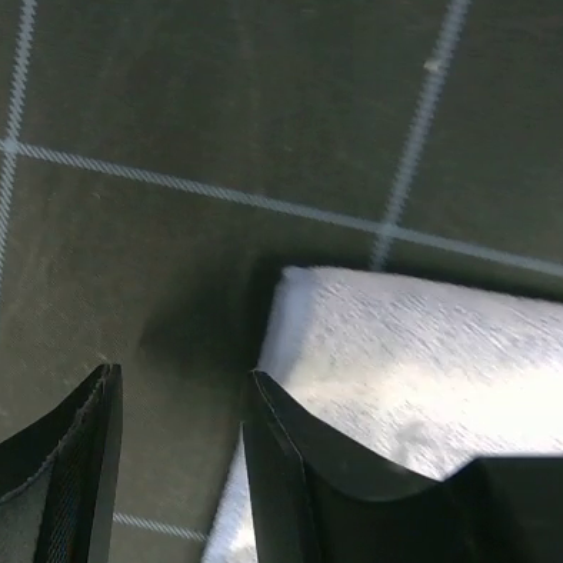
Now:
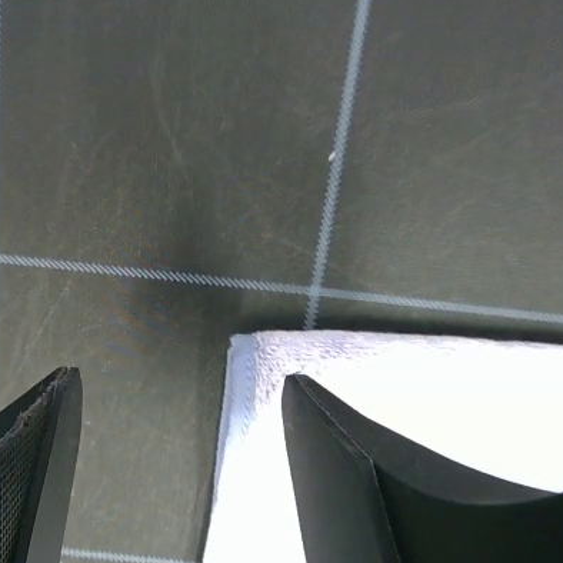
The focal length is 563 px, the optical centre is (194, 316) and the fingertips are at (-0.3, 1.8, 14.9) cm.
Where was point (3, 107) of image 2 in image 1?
out of view
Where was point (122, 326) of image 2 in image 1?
[155, 246]
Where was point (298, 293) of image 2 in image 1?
[365, 230]
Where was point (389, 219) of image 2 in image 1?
[489, 152]
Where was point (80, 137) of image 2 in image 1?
[135, 11]
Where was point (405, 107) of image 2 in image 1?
[531, 12]
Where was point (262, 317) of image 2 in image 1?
[320, 253]
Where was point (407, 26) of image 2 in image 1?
out of view
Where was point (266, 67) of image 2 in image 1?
out of view
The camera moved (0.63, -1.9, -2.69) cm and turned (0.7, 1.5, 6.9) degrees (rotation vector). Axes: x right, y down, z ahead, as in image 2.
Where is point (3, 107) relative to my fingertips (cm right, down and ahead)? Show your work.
In image 1: out of view, so can't triangulate
Depth ~ 16.6 cm
Right of the camera = (x - centre x) * depth / focal length = (3 - 194) * 16.6 / 563 = -5.6 cm
Down from the camera = (y - centre y) * depth / focal length = (107 - 316) * 16.6 / 563 = -6.2 cm
From the fingertips = (right, down, depth) - fingertips = (-5.6, -6.2, 16.6) - (-0.3, 1.8, 14.9) = (-5.3, -8.0, 1.7) cm
Between the fingers? no
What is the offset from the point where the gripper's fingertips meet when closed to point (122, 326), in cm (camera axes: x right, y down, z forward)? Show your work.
In image 1: (155, 246)
Lens distortion: small
With the camera's turn undone = (155, 246) rotated by (-0.7, -1.5, -6.9) degrees = (133, 259)
Disparity in y = 259 - 326 = -67 px
Pixels from centre = 259 - 316 = -57 px
Depth = (focal length * move down - pixels from centre * move ahead) / disparity = (563 * (-1.9) - (-57) * (-2.69)) / (-67) = (-1069.7 - 153.33) / (-67) = -1223.03 / (-67) = 18.3 cm
Right of the camera = (x - centre x) * depth / focal length = (122 - 194) * 18.3 / 563 = -2.3 cm
Down from the camera = (y - centre y) * depth / focal length = (326 - 316) * 18.3 / 563 = 0.3 cm
From the fingertips = (right, down, depth) - fingertips = (-2.3, 0.3, 18.3) - (-0.3, 1.8, 14.9) = (-2.0, -1.5, 3.4) cm
Between the fingers? no
